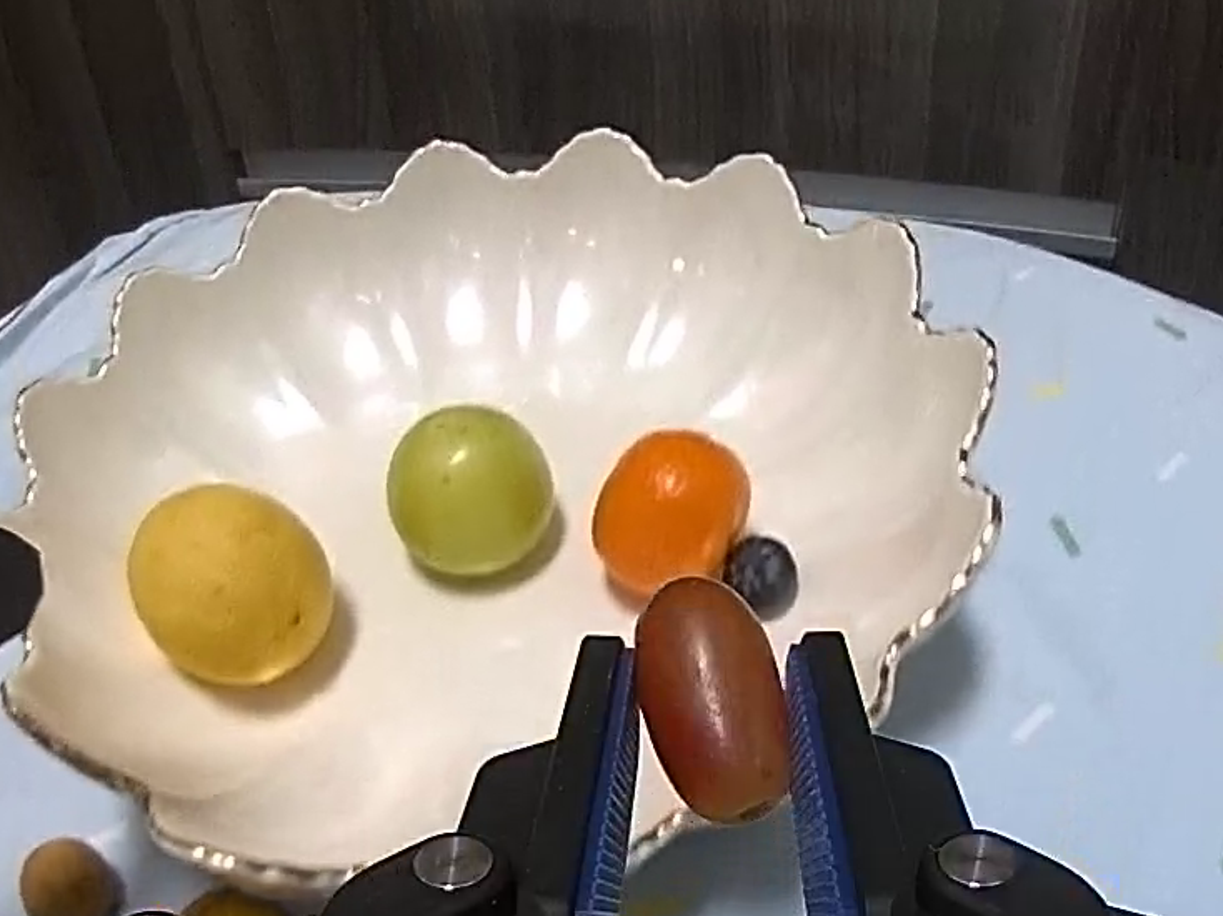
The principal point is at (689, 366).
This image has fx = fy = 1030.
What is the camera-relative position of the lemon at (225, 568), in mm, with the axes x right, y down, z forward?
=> (-120, 43, 233)
